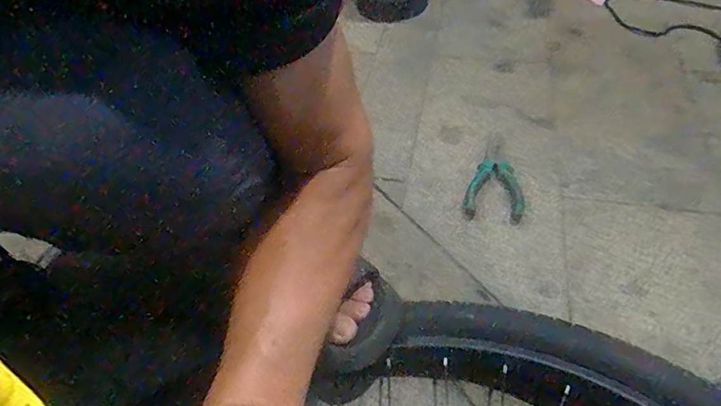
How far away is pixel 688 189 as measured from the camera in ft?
2.063

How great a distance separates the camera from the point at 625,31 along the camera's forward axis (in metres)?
0.861

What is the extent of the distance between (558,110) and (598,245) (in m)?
0.248

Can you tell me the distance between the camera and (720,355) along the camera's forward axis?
18.87 inches

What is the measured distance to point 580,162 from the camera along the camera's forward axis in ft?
2.174

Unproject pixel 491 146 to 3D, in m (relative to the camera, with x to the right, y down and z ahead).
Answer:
(0.186, -0.080, 0.688)

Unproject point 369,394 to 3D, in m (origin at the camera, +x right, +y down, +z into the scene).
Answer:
(0.009, 0.188, 0.478)

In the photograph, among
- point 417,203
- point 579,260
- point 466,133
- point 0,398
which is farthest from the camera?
point 466,133

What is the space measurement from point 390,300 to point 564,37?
2.047 ft

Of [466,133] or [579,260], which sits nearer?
[579,260]

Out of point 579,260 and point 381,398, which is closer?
point 381,398

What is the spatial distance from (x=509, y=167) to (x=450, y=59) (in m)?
0.276

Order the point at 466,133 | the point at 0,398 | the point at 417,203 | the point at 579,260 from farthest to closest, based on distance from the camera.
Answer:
1. the point at 466,133
2. the point at 417,203
3. the point at 579,260
4. the point at 0,398

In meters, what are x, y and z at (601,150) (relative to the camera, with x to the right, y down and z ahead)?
(0.338, -0.074, 0.679)

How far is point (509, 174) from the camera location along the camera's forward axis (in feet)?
2.104

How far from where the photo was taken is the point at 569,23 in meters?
0.877

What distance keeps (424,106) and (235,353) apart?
1.814 ft

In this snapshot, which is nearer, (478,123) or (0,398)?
(0,398)

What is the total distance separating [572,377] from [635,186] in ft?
1.053

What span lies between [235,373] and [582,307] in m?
0.404

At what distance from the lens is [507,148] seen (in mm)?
685

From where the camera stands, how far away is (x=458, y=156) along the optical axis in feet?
2.215

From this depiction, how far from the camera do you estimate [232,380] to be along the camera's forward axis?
26.1 centimetres
